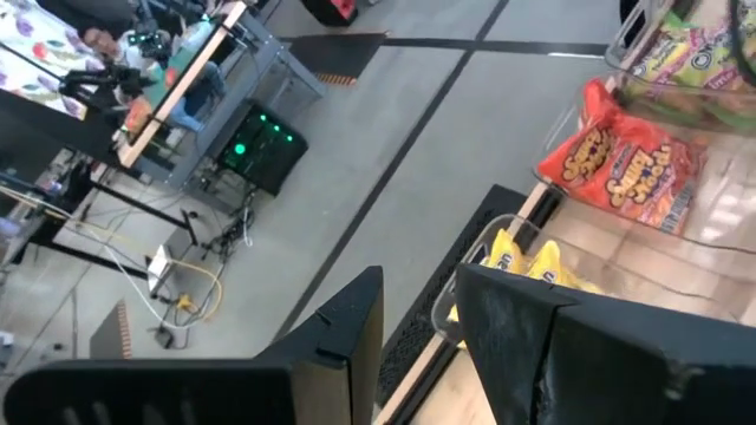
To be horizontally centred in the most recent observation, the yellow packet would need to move left.
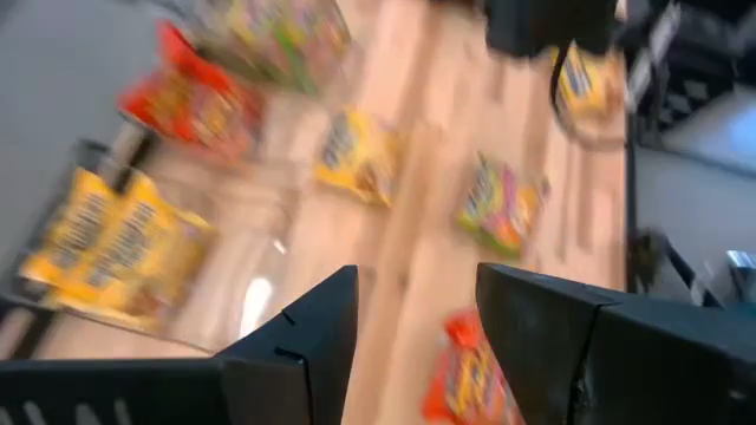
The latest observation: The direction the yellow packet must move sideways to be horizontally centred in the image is right.
